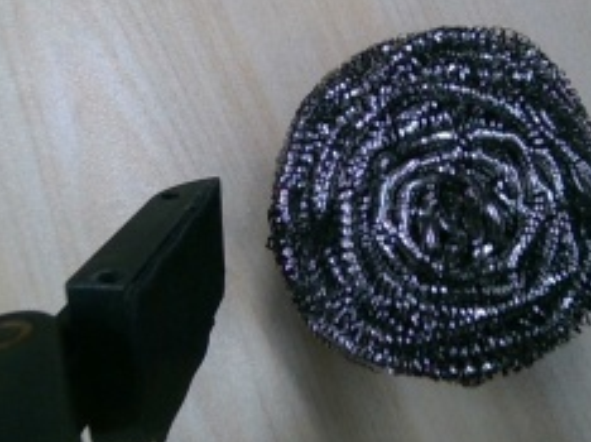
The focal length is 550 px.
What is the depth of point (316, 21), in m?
0.12
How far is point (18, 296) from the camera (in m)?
0.12
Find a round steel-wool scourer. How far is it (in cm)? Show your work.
Location: (445, 218)
Endpoints: (374, 46), (507, 371)
Size in pixels = sqrt((507 - 374)^2 + (371 - 46)^2) = 351 px
True size: about 5.6 cm
Depth = focal length * true size / size in pixels = 550 * 5.6 / 351 = 8.8 cm
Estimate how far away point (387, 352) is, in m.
0.09
